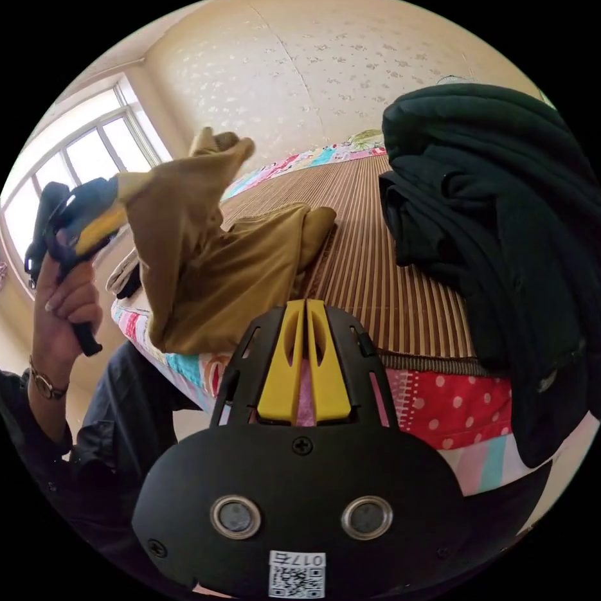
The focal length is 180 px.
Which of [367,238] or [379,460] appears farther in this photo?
[367,238]

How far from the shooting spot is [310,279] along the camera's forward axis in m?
0.213

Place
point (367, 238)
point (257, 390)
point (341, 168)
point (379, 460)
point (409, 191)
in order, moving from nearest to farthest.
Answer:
point (379, 460) → point (257, 390) → point (409, 191) → point (367, 238) → point (341, 168)

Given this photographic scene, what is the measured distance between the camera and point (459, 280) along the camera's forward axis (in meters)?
0.114

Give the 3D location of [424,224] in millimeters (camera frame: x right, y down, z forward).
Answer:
(125, -79, 148)

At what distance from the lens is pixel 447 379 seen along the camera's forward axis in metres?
0.098

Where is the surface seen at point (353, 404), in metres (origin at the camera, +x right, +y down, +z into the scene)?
(0.020, 0.039, 0.059)

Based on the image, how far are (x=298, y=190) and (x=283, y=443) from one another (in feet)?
1.926

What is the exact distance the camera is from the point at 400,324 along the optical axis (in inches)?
5.44

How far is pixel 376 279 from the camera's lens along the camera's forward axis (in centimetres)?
17.8

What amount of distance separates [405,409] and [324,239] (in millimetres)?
219

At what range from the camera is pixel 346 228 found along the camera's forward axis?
0.855ft

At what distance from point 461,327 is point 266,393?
15.9 cm

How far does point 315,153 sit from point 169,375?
4.732 feet

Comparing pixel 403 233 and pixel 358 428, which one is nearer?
pixel 358 428

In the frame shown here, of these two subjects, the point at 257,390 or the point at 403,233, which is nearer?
the point at 257,390

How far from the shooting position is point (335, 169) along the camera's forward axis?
1.843 ft

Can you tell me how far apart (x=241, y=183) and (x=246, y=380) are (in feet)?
5.087

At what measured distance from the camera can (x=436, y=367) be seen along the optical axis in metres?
0.105

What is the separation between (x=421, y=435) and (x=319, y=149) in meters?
1.617

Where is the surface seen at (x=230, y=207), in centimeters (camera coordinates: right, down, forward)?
(-30.3, -40.2, 69.5)

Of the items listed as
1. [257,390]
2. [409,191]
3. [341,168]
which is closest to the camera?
[257,390]

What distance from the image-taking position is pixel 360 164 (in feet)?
1.698
